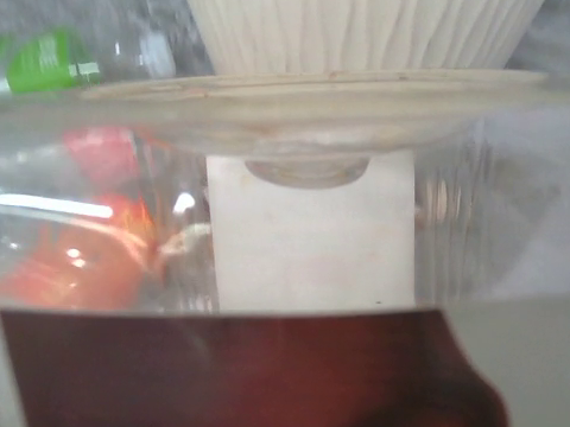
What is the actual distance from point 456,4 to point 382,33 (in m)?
0.03

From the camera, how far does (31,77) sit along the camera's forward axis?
0.33m

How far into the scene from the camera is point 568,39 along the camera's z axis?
38.8cm

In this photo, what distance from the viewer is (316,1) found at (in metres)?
0.20

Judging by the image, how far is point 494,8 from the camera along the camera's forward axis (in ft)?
0.70

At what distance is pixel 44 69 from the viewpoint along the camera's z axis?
12.90 inches

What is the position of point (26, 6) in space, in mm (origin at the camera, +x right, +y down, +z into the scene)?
(-231, -186, 441)

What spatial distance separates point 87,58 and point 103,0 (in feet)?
0.44

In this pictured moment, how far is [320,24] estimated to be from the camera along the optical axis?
8.42 inches

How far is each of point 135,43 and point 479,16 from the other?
0.30 metres

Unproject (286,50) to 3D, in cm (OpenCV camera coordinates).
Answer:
(0.1, -8.2, 23.8)

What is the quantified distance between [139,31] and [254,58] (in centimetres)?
20.8

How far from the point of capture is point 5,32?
428 mm

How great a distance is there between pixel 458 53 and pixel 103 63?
0.30 m

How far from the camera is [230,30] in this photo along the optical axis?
0.25 m

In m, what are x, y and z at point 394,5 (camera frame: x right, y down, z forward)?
(0.047, -0.089, 0.198)

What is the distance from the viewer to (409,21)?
0.679 feet
